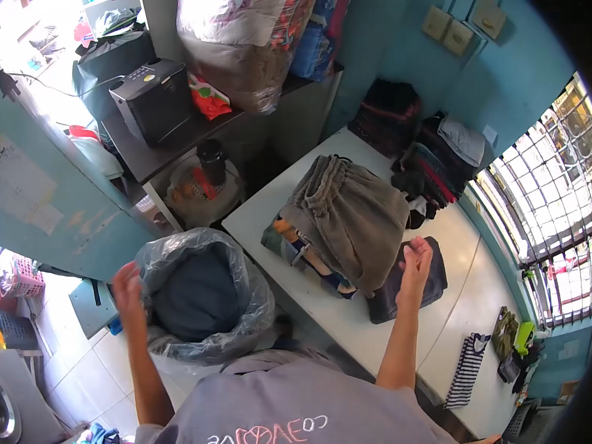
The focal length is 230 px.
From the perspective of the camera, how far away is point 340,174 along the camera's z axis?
1.486 ft

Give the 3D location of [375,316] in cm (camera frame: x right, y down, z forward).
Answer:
(22.6, 25.4, 56.4)

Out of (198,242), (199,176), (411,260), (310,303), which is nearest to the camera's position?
(411,260)

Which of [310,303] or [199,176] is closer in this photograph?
[310,303]

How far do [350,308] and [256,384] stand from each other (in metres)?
0.378

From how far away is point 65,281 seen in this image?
50.58 inches

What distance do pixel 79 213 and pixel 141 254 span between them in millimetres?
232

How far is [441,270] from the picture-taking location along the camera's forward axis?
2.040 ft

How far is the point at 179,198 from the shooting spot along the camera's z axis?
0.836m

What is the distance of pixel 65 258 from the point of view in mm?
423

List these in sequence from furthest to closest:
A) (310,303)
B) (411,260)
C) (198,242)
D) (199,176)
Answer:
(199,176)
(310,303)
(198,242)
(411,260)

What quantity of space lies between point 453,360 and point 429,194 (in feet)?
2.111

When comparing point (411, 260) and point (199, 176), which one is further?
point (199, 176)

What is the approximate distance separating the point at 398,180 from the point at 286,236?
1.724ft

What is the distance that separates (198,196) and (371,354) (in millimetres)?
845

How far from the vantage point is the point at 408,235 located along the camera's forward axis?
0.734 m

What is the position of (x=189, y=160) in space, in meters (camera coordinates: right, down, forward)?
(-0.475, -0.286, 0.925)

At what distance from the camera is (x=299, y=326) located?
1.150 metres

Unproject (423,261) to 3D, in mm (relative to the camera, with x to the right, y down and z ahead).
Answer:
(230, 67, 356)

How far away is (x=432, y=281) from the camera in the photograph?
0.605m

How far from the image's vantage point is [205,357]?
15.43 inches

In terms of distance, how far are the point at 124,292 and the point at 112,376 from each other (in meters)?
1.196

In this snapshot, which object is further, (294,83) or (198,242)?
(294,83)
